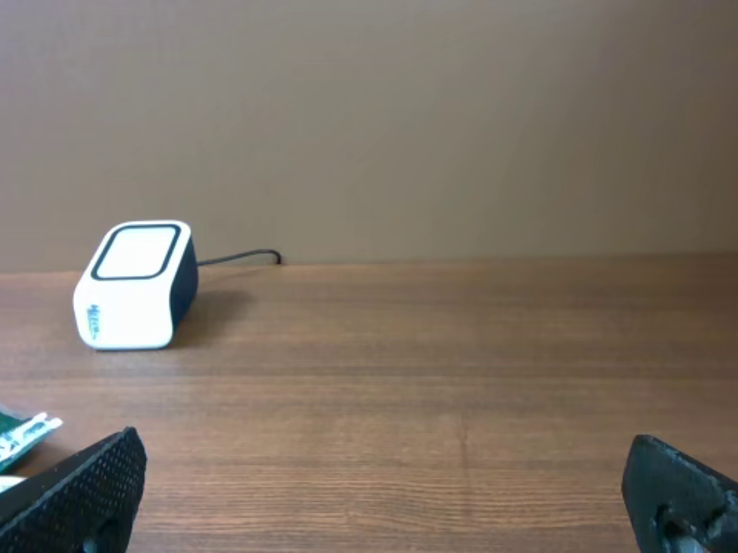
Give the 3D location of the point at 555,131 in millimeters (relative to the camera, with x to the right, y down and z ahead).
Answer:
(214, -167, 563)

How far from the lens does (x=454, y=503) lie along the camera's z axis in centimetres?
30.1

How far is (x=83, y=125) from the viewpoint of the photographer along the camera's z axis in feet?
1.882

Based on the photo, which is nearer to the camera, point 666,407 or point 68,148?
point 666,407

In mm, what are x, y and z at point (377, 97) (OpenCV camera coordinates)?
(10, -199, 552)

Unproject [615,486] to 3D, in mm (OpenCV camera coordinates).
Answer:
(155, 131, 306)

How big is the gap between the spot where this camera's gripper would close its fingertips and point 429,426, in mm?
280

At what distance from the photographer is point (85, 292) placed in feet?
1.504

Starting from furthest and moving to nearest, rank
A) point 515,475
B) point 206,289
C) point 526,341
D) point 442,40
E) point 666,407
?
point 206,289
point 442,40
point 526,341
point 666,407
point 515,475

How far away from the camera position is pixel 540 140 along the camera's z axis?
568 millimetres

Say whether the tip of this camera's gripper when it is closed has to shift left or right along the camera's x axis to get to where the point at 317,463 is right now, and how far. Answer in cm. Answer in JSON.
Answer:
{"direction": "left", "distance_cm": 3.7}

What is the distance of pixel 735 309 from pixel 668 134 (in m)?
0.211

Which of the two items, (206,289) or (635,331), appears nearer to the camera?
(635,331)

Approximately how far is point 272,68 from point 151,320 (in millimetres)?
294

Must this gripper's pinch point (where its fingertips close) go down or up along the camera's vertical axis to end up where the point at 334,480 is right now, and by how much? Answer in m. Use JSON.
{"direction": "down", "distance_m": 0.097}

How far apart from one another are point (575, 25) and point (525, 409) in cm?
40.5

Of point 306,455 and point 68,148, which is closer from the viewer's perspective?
point 306,455

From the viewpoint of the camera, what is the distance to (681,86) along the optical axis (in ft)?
1.765

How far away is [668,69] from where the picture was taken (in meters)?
0.531

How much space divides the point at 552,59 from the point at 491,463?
429 millimetres

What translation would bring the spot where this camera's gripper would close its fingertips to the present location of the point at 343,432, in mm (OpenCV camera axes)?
(-21, 78, 267)

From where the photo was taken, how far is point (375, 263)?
63.3 centimetres

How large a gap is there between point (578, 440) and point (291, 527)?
201mm

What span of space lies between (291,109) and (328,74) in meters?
0.057

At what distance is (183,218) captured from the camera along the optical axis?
0.622 meters

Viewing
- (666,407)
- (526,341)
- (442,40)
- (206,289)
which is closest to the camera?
(666,407)

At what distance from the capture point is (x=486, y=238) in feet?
2.046
